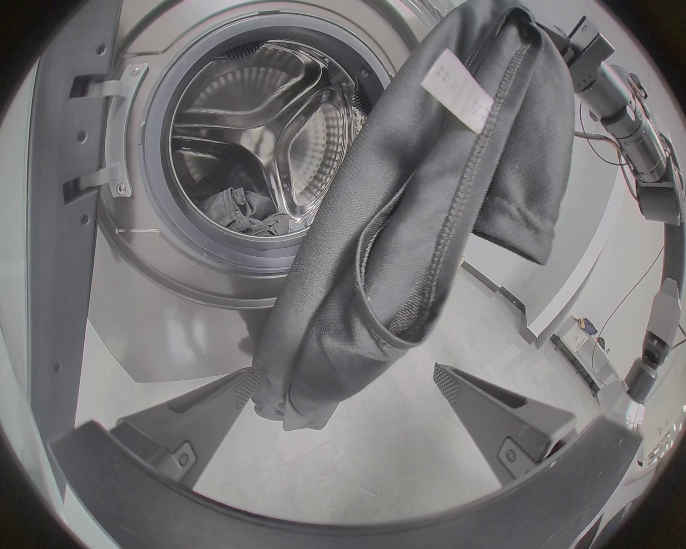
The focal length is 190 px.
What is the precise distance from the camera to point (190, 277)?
198 mm

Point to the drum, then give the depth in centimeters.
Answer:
(286, 129), 36.4 centimeters

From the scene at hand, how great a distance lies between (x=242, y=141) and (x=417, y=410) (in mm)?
841

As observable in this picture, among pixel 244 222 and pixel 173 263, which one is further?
pixel 244 222

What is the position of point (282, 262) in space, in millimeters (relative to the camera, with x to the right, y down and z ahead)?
(-88, -17, 265)

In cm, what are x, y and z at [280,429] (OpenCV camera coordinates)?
(-13.4, 33.2, 31.5)

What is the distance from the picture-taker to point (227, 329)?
0.273 meters

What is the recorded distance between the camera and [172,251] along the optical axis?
0.555 feet

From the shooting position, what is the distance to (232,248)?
0.737ft

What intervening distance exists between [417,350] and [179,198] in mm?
809

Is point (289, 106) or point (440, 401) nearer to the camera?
point (289, 106)

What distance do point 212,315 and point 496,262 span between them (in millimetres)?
2561

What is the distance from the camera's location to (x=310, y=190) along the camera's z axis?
1.677 ft

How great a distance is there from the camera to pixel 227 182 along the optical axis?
0.371 meters

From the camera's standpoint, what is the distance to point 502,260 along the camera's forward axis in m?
1.763

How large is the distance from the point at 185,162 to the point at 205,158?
47 mm

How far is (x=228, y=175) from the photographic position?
1.206ft

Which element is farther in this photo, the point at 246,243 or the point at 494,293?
the point at 494,293
